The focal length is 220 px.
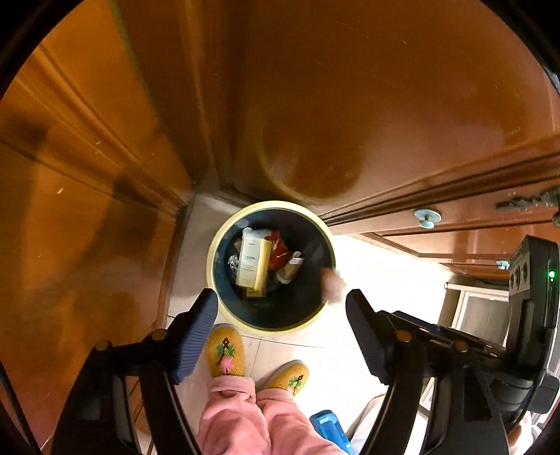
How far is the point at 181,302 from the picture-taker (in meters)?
0.524

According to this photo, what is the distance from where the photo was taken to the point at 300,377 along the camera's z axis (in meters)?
0.564

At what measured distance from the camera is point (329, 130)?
0.523 ft

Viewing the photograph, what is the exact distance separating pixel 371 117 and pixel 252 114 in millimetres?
102

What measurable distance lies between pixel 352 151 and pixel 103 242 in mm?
263

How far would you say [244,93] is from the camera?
140 millimetres

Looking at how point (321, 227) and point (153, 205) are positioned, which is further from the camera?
point (321, 227)

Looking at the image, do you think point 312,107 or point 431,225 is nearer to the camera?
point 312,107

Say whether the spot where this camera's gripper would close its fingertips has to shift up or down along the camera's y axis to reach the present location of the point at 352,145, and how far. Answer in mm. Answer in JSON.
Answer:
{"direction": "up", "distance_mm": 116}

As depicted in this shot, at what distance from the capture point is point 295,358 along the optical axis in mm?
607

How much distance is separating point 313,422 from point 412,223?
786mm

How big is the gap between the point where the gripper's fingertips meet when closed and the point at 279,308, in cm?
34.1

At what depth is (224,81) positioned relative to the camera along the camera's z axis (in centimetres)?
12.8

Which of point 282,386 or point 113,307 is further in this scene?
point 282,386

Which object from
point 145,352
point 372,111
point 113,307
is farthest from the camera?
point 113,307

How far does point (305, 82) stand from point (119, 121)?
0.153 metres

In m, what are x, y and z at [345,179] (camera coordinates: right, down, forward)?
(0.078, -0.069, 0.240)

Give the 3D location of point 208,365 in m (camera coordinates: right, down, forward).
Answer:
(-0.203, 0.364, 0.515)

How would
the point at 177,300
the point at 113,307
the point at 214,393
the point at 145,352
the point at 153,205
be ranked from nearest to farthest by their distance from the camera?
the point at 145,352 → the point at 113,307 → the point at 153,205 → the point at 214,393 → the point at 177,300

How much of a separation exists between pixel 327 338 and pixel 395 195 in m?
0.555

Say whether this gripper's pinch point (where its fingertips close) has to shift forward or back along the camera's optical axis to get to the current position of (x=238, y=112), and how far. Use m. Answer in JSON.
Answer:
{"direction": "forward", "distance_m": 0.038}

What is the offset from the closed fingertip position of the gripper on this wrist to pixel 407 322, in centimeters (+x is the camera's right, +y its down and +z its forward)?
(9.1, 2.5, -0.7)

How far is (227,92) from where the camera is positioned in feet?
0.470

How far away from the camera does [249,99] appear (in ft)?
0.484

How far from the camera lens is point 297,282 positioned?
49.7 centimetres

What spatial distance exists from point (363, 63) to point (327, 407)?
0.945 metres

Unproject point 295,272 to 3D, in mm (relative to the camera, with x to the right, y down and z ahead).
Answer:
(38, 81, 507)
